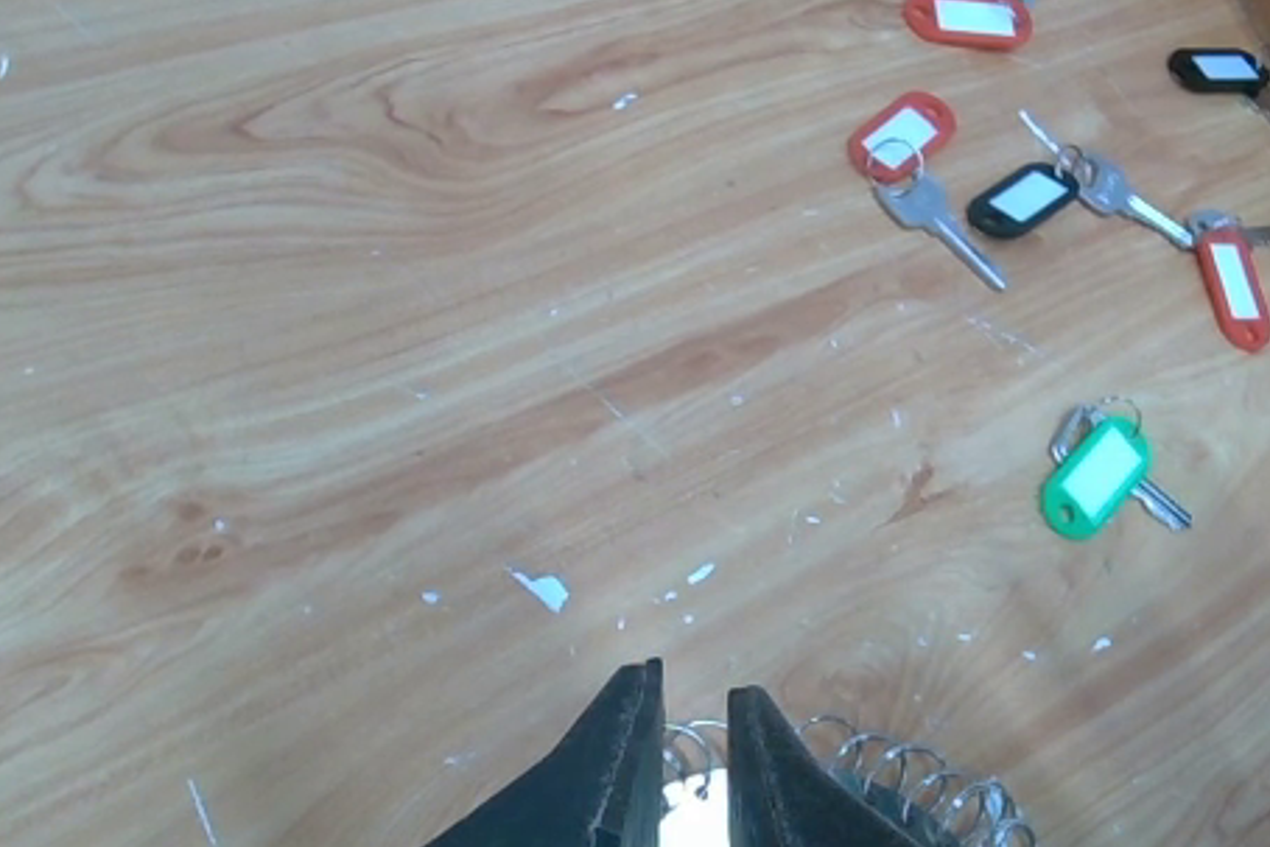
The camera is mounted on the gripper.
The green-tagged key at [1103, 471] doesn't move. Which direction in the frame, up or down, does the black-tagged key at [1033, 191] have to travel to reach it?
down
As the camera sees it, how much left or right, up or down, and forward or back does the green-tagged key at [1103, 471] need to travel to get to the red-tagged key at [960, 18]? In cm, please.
left: 3.1cm, up: 16.6cm, forward: 5.1cm
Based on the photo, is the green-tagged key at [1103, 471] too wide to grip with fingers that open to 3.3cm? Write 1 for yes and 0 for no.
0
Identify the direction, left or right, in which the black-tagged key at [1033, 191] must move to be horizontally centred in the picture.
left
